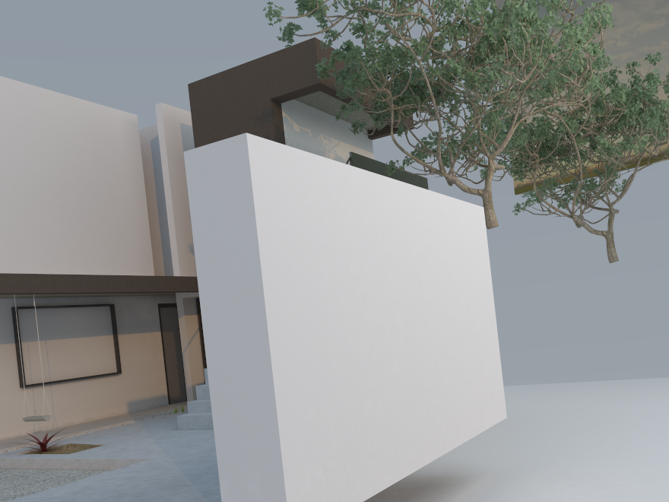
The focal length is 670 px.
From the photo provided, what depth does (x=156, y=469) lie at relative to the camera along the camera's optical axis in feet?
19.2

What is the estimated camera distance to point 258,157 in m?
4.00

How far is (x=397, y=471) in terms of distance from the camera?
4888mm

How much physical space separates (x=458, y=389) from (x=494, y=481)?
1557 mm

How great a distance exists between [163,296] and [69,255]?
2.25m

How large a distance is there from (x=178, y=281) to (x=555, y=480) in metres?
6.91

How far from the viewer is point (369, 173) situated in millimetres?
5214

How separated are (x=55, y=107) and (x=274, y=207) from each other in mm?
9565

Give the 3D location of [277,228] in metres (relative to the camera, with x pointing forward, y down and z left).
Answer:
(4.05, -0.13, 0.34)

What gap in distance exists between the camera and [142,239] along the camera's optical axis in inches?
527

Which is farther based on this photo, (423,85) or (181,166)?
(181,166)

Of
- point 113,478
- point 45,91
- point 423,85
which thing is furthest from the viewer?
point 45,91

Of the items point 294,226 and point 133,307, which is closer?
point 294,226

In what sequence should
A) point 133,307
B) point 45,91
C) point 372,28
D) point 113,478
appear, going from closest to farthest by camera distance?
point 113,478 → point 372,28 → point 45,91 → point 133,307

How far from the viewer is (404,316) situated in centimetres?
539

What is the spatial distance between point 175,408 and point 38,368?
229cm

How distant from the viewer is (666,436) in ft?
27.2

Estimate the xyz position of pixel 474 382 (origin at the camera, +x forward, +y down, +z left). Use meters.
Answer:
(6.54, 1.30, -1.39)

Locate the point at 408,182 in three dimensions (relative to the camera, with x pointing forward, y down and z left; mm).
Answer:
(13138, -1315, -1433)

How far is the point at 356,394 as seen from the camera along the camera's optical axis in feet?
14.9

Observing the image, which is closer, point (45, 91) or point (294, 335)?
point (294, 335)

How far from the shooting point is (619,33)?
19851 mm

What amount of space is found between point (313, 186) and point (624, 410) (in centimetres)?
837
